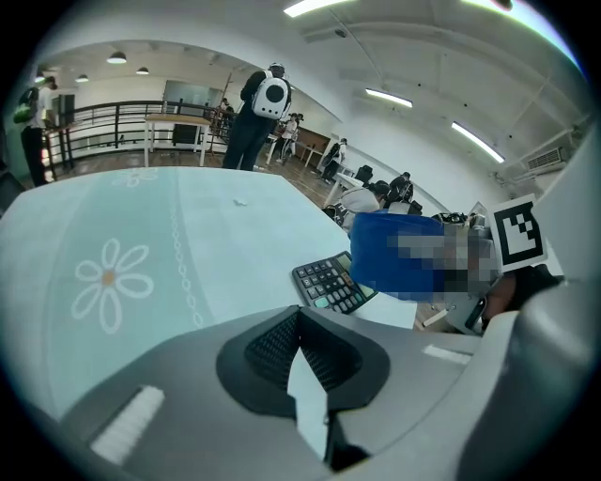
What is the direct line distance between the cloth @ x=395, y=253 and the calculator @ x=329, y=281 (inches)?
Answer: A straight line from the cloth @ x=395, y=253 to the calculator @ x=329, y=281 would be 4.9 inches long.
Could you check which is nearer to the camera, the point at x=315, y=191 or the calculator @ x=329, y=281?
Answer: The nearer to the camera, of the point at x=315, y=191 and the calculator @ x=329, y=281, is the calculator @ x=329, y=281.
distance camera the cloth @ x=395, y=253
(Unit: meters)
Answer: From where the picture was taken, the cloth @ x=395, y=253 is about 0.185 meters away.
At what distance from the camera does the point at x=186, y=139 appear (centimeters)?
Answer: The range from the camera to the point at x=186, y=139 is 222.4 centimeters.
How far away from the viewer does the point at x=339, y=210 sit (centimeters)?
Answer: The point at x=339, y=210 lies at roughly 135.6 centimeters from the camera.
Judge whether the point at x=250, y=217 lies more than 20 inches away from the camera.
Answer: Nope.
